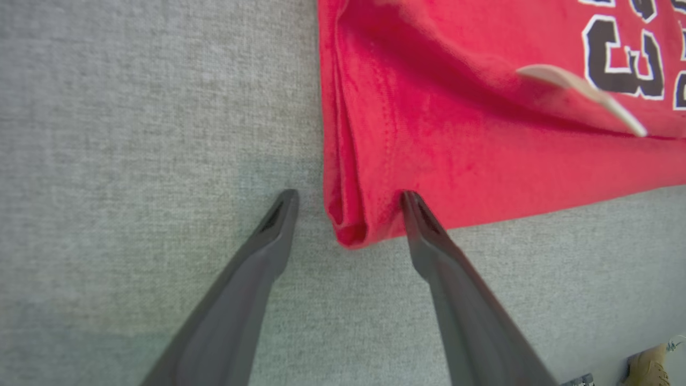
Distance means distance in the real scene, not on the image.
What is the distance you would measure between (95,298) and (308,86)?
99 millimetres

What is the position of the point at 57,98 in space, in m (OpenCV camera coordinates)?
(-0.085, -0.025, 0.073)

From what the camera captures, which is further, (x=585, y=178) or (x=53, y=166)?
(x=585, y=178)

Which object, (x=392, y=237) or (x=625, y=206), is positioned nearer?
(x=392, y=237)

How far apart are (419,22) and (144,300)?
0.134m

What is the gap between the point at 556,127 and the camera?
121 millimetres

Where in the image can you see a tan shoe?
(649,365)

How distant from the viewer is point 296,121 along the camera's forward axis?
9.2 cm

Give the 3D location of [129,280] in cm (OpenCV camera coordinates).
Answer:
(-6.9, 3.2, 8.2)

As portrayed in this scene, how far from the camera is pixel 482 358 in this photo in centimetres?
5.4

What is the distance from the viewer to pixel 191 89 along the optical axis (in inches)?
3.24

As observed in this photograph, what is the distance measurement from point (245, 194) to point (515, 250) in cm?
12.7

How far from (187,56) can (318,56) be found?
0.042 meters

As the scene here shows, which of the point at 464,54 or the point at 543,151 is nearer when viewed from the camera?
the point at 464,54

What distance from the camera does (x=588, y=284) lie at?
14.5 cm

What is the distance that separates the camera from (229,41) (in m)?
0.084

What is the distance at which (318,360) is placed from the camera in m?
0.103

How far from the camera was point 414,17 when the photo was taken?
0.090 m
